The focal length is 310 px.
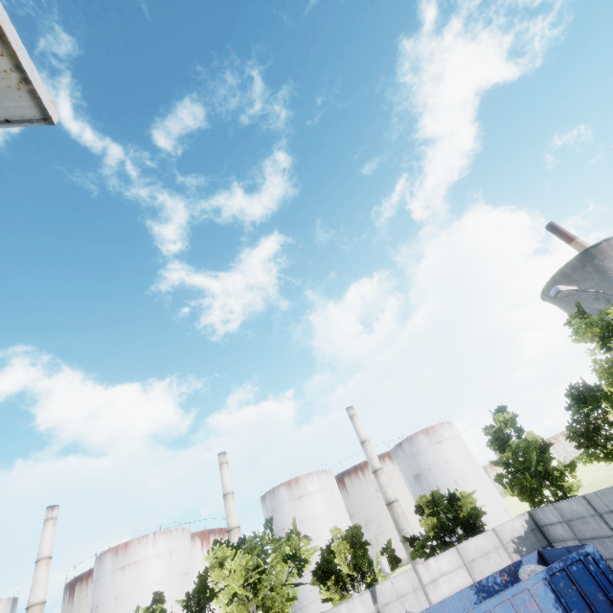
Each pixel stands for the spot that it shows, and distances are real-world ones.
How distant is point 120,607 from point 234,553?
32.9m

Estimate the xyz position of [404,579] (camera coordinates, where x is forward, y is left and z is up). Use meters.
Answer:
(18.48, -5.92, -16.49)

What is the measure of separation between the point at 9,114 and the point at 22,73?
0.27 metres

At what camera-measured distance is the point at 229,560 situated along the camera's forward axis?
67.4ft

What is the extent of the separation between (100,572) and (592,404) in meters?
59.7

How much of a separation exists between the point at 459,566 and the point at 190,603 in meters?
18.5

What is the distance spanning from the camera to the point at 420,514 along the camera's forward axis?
23.9m

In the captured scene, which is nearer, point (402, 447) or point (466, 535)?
point (466, 535)

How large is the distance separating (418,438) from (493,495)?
1302 centimetres

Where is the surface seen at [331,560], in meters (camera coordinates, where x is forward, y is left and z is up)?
(21.44, -1.78, -17.79)

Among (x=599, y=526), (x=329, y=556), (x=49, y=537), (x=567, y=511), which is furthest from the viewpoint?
(x=49, y=537)

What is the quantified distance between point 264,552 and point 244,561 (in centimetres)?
164

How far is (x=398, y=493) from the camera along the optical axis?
78.9 meters

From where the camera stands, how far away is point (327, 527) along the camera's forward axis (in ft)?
146

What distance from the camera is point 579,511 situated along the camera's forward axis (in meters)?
17.0

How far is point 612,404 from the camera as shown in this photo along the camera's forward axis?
1739 centimetres

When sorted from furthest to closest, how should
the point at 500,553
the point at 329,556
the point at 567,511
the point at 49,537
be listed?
the point at 49,537 → the point at 329,556 → the point at 500,553 → the point at 567,511

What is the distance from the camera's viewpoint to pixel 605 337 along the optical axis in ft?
48.9

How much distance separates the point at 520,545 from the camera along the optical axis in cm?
1959

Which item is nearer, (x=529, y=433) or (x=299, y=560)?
(x=299, y=560)

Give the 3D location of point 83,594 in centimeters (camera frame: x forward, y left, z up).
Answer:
(6850, 4977, -6433)

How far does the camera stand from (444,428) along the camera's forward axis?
177 ft
